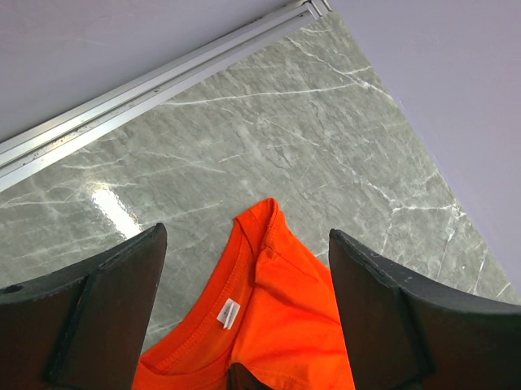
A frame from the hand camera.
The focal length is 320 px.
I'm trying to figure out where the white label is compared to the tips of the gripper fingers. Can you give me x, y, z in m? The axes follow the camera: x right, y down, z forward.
-0.026, 0.107, 0.191
